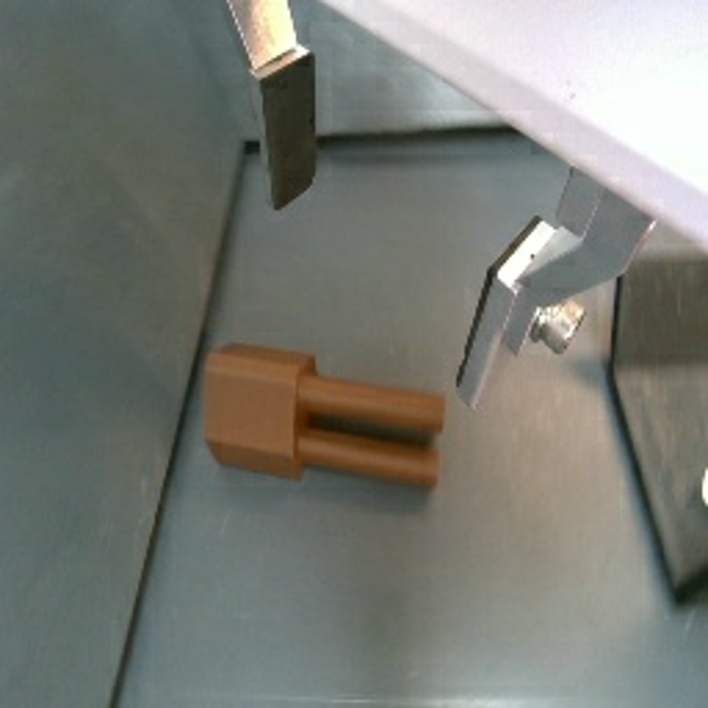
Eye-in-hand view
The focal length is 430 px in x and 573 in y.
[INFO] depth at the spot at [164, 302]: 21.8 centimeters
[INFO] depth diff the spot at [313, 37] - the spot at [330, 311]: 4.9 centimeters
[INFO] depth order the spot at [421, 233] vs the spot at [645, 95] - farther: the spot at [421, 233]
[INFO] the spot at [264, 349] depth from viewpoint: 19.6 centimeters
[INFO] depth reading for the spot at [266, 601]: 17.4 centimeters
